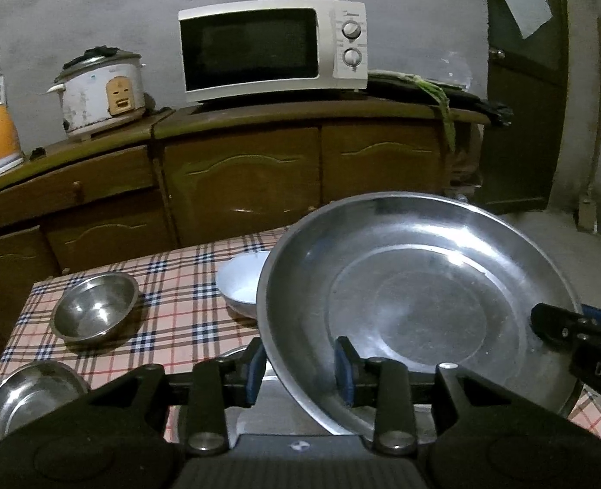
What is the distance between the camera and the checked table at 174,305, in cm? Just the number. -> 51.0
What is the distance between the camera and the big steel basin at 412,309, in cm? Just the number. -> 20.4
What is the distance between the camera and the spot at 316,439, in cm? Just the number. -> 5.8
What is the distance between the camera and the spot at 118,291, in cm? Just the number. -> 49.7
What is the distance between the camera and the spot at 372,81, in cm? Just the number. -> 89.6
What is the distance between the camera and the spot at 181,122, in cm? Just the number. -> 67.3
